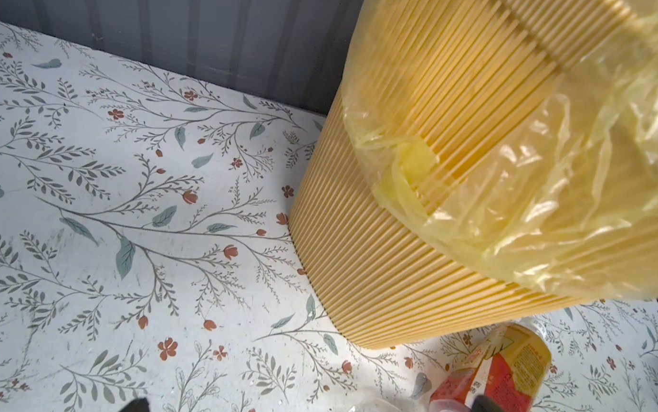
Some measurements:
In the real scene, pixel (268, 71) and the red bottle at (514, 367) are separated by 17.9 in, point to point.
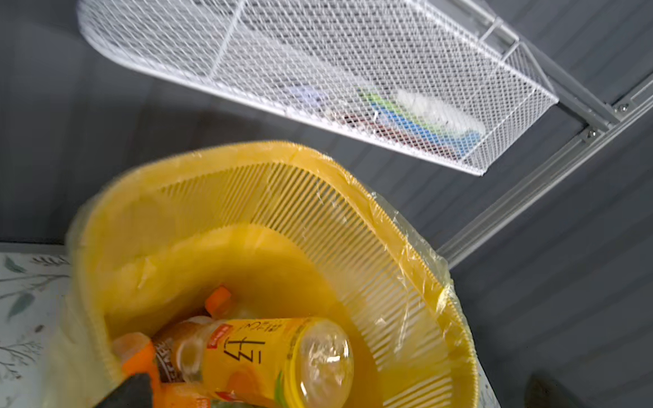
In the real scene, the yellow-label bottle at (275, 369) and pixel (290, 84) are separated by 8.1 in, point to point.
